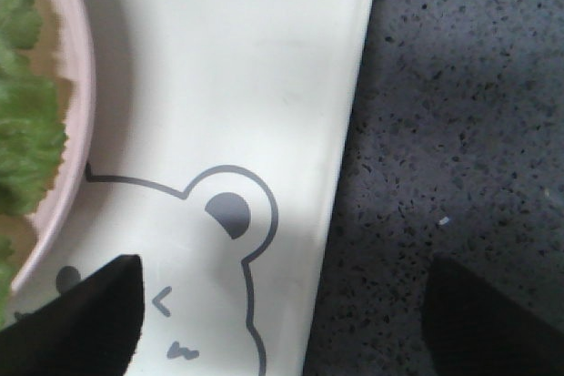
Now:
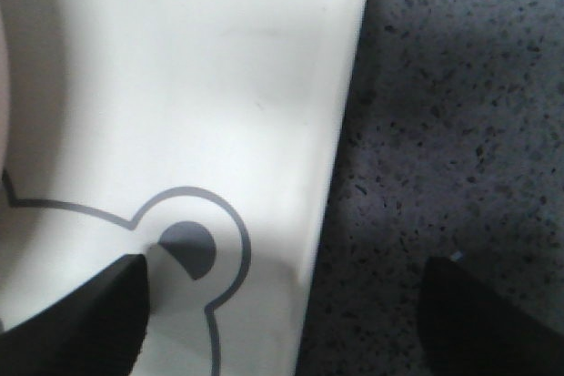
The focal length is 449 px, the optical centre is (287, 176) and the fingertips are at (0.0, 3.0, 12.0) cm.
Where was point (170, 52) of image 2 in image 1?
[214, 59]
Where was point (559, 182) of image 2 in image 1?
[528, 161]
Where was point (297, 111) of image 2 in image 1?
[315, 105]
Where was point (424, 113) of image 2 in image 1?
[417, 106]
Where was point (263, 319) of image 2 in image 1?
[288, 269]
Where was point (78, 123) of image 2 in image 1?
[141, 116]
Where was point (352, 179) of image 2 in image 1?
[359, 159]
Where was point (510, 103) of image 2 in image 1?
[487, 97]
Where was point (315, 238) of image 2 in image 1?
[329, 205]
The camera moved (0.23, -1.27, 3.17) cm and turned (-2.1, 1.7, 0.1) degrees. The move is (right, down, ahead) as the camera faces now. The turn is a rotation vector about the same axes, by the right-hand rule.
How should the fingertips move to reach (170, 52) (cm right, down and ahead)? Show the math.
In image 1: (214, 59)
Lens distortion: small
Corrected for the turn = (214, 59) rotated by (2.1, -1.7, -0.1) degrees = (199, 41)
Parallax in x = 199 − 170 = 29 px
Pixels from centre = 199 − 287 = -88 px
Depth = (focal length × move right − pixels from centre × move ahead) / parallax = (449 × 0.23 − (-88) × 3.17) / 29 = (103.27 − (-278.96)) / 29 = 382.23 / 29 = 13.2 cm
Right of the camera = (x − centre x) × depth / focal length = (170 − 287) × 13.2 / 449 = -3.4 cm
Down from the camera = (y − centre y) × depth / focal length = (52 − 176) × 13.2 / 449 = -3.6 cm
Offset = (right, down, depth) − fingertips = (-3.4, -3.6, 13.2) − (0.0, 3.0, 12.0) = (-3.4, -6.6, 1.2) cm
Is that point where the fingertips would close? no
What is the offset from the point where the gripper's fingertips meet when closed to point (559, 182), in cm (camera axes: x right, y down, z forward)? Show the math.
In image 1: (528, 161)
Lens distortion: small
Corrected for the turn = (528, 161) rotated by (2.1, -1.7, -0.1) degrees = (511, 144)
Parallax in x = 511 − 559 = -48 px
Pixels from centre = 511 − 287 = 224 px
Depth = (focal length × move right − pixels from centre × move ahead) / parallax = (449 × 0.23 − 224 × 3.17) / (-48) = (103.27 − 710.08) / (-48) = -606.81 / (-48) = 12.6 cm
Right of the camera = (x − centre x) × depth / focal length = (559 − 287) × 12.6 / 449 = 7.6 cm
Down from the camera = (y − centre y) × depth / focal length = (182 − 176) × 12.6 / 449 = 0.2 cm
Offset = (right, down, depth) − fingertips = (7.6, 0.2, 12.6) − (0.0, 3.0, 12.0) = (7.6, -2.8, 0.6) cm
Is that point where the fingertips would close? no
